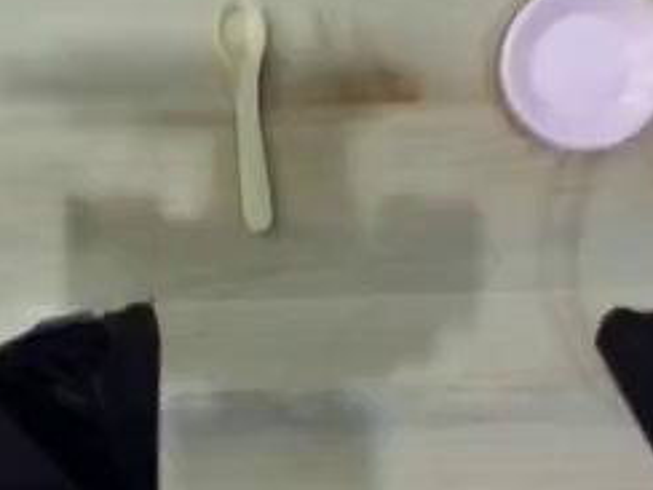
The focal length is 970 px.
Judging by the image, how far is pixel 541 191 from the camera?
49.3 cm

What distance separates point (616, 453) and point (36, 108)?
0.330 metres

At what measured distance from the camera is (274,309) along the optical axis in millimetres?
476

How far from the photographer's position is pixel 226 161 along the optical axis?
467 mm

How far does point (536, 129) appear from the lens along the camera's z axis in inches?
18.78

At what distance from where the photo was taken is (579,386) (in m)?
0.503

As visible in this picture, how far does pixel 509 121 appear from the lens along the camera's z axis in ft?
1.599

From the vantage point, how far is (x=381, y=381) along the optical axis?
48.7 centimetres

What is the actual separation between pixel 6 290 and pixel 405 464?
21.4 cm

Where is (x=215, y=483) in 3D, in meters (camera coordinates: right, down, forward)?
(-0.055, 0.118, 0.478)

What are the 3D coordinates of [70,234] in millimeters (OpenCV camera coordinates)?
(-123, -5, 457)

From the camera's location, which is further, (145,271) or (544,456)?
(544,456)

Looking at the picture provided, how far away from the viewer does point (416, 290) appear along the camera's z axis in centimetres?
48.6

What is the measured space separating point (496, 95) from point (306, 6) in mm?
100

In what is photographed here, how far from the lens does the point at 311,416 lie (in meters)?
0.483

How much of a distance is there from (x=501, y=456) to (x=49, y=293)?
236 millimetres

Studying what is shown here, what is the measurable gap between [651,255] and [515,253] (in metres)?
0.066

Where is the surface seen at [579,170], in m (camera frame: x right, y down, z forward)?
(0.118, -0.036, 0.495)

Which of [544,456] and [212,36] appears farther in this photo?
[544,456]

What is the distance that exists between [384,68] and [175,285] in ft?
0.471

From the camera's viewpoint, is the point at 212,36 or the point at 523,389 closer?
the point at 212,36
